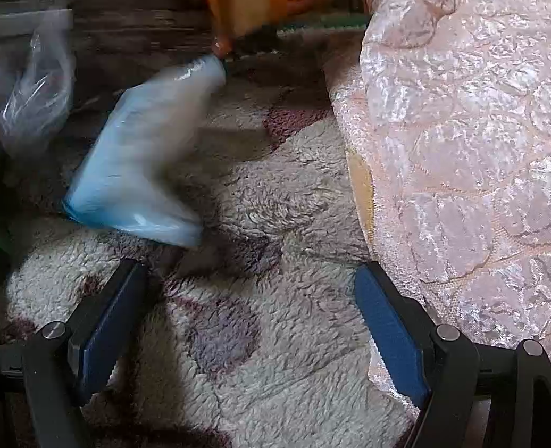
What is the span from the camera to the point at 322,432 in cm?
8.5

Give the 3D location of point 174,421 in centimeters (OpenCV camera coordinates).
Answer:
(-2.9, 6.2, 8.5)

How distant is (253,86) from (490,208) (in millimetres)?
143

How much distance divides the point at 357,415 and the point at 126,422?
0.236 ft

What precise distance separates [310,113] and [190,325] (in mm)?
120

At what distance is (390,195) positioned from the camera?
0.355 ft

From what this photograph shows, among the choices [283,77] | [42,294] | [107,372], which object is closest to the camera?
[107,372]

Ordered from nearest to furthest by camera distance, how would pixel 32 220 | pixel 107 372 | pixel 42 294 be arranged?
1. pixel 107 372
2. pixel 42 294
3. pixel 32 220

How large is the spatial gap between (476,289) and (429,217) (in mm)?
28

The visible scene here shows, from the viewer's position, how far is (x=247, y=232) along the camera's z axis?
0.392 ft

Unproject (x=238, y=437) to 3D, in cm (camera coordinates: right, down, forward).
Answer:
(-1.0, 6.5, 8.4)

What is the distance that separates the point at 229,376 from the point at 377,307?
0.164ft

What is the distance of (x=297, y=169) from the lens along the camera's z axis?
0.137 meters

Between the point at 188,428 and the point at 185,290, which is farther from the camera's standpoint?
the point at 185,290

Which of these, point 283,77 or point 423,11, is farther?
point 283,77

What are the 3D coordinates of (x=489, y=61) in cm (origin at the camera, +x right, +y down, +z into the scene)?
(9.9, -6.9, 11.1)

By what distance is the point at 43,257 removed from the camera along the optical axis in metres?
0.114

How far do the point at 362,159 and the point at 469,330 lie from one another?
7.4cm

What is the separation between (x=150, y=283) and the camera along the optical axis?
11.2 cm

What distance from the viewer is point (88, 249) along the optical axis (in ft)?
0.384

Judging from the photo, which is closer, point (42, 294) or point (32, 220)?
point (42, 294)

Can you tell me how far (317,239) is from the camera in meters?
0.120

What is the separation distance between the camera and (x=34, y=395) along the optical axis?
4.9 cm
